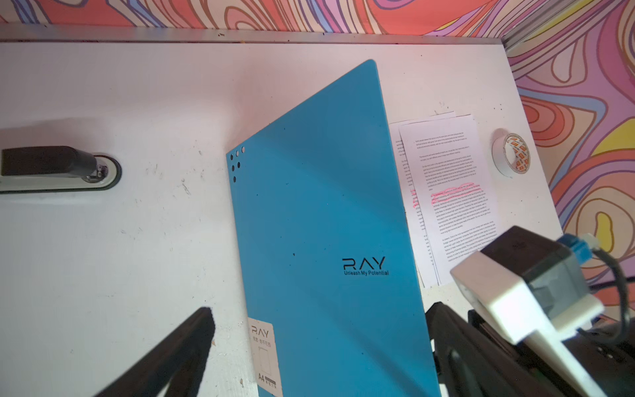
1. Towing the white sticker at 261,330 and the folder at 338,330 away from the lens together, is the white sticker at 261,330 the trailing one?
no
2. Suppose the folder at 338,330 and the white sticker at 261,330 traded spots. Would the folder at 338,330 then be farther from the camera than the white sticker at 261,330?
yes
